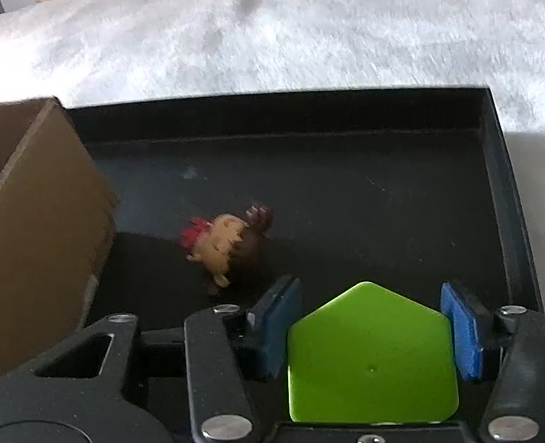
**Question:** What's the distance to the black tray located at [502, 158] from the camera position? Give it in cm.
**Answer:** approximately 21.5 cm

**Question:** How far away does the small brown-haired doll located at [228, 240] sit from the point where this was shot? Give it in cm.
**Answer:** approximately 21.7 cm

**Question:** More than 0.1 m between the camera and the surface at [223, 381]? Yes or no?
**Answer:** no

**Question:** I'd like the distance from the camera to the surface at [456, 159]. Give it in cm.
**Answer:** approximately 25.4 cm

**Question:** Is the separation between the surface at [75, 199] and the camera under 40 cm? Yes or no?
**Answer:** yes

